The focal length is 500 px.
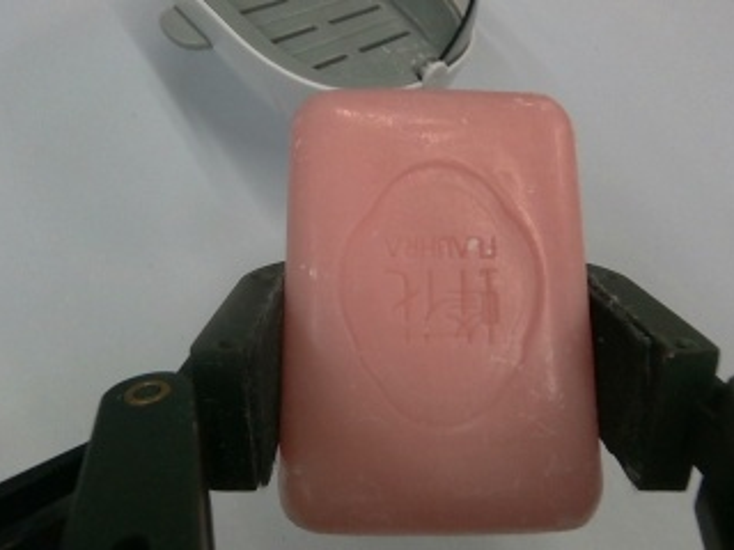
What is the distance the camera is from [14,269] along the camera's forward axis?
0.587 feet

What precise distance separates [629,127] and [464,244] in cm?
17.0

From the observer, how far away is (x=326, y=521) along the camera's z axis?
0.068m

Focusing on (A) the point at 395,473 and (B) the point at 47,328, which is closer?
(A) the point at 395,473

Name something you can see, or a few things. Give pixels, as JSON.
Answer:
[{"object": "dish", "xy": [333, 35]}]

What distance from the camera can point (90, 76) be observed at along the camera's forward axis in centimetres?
20.8

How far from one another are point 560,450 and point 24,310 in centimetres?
17.9

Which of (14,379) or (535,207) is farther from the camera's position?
(14,379)

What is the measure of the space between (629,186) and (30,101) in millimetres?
239

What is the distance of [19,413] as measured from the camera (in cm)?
16.2

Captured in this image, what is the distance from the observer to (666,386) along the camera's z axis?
2.41 inches

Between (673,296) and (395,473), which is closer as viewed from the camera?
(395,473)

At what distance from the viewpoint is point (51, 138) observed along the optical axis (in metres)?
0.197

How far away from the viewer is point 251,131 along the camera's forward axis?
19.8 cm

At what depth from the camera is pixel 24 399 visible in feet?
0.537

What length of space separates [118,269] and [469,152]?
5.82 inches

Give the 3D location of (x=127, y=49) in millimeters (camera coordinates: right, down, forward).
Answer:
(-100, -95, 213)

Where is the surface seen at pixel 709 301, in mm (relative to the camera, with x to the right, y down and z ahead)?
(124, 10, 174)
